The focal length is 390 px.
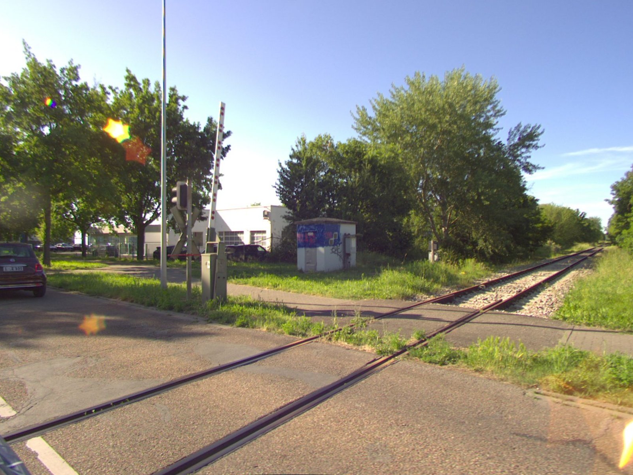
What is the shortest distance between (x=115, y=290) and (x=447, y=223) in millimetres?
34566

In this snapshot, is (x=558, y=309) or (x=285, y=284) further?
(x=285, y=284)

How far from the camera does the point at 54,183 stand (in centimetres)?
1876

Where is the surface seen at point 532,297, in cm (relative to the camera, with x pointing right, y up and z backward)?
(660, -177, -1249)

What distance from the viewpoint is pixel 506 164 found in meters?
39.7

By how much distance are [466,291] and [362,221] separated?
42.4ft

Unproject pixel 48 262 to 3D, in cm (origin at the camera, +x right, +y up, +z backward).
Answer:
(-684, -62, -972)

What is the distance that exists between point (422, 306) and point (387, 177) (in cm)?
2077

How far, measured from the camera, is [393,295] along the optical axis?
10.7 m

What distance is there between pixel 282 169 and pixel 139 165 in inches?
364

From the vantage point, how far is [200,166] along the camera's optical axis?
28870 mm

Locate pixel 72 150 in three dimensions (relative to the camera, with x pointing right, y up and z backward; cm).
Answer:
(-1254, 437, -1965)

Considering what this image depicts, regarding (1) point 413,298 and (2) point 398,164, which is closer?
(1) point 413,298

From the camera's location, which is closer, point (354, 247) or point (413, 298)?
point (413, 298)

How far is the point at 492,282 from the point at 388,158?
16488 mm

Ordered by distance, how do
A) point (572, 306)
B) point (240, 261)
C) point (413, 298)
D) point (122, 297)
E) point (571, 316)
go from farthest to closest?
point (240, 261) → point (413, 298) → point (122, 297) → point (572, 306) → point (571, 316)

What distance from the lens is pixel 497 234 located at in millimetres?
34185

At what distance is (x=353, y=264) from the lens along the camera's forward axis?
66.9ft

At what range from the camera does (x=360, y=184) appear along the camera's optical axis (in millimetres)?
26220

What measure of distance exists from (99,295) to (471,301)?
10499 mm

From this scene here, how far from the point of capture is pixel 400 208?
29247 mm

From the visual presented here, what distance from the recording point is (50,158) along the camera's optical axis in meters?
18.1

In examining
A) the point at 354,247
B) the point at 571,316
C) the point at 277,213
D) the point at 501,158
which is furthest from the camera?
the point at 277,213
